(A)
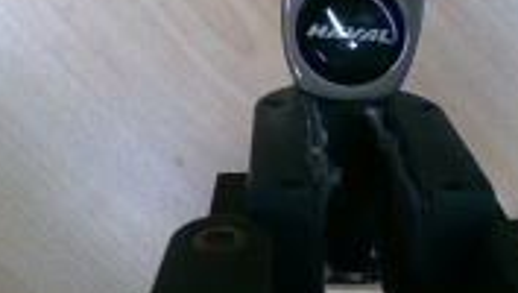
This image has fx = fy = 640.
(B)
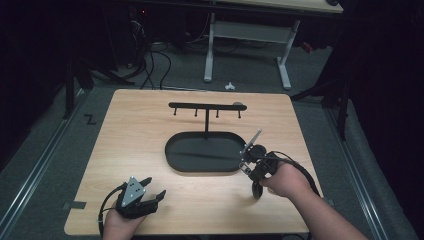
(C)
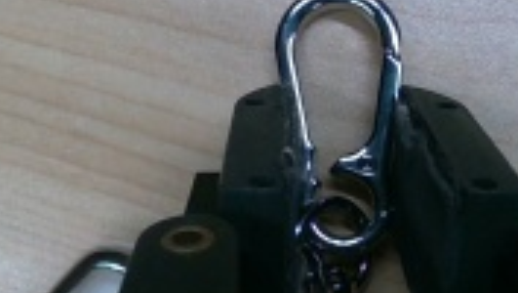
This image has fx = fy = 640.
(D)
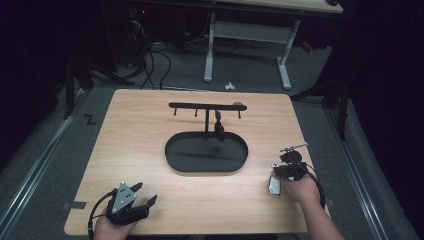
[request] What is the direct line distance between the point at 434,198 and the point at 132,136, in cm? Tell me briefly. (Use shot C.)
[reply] Estimated: 5.8 centimeters.
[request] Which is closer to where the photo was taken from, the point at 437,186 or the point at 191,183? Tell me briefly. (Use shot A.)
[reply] The point at 437,186, I think.
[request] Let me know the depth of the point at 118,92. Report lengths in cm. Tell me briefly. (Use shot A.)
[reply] Looks like 19.4 centimeters.
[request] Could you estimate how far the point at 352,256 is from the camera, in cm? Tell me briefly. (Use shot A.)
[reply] That's 9.1 centimeters.
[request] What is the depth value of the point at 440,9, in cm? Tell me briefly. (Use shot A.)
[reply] Its depth is about 18.6 centimeters.
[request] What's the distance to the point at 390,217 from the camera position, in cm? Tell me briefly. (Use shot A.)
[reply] The point at 390,217 sits about 8.5 centimeters away.
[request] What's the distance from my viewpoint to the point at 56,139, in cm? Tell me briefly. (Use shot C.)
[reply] Looks like 11.4 centimeters.
